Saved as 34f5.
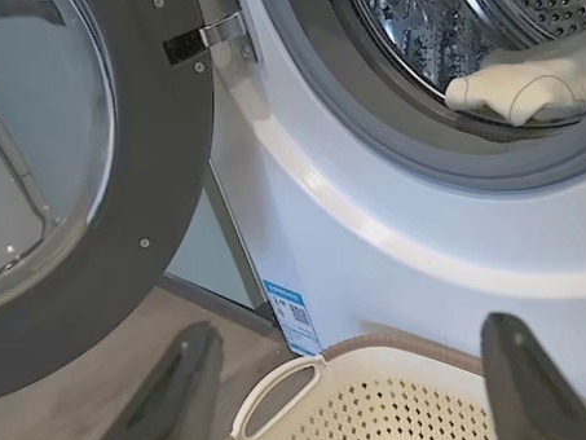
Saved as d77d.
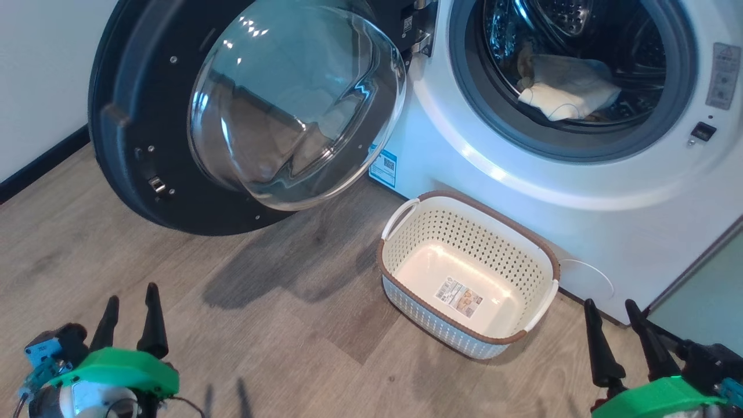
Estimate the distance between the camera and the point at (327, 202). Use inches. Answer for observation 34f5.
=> Approximately 20.9 inches.
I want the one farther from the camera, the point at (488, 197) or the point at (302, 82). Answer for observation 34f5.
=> The point at (302, 82).
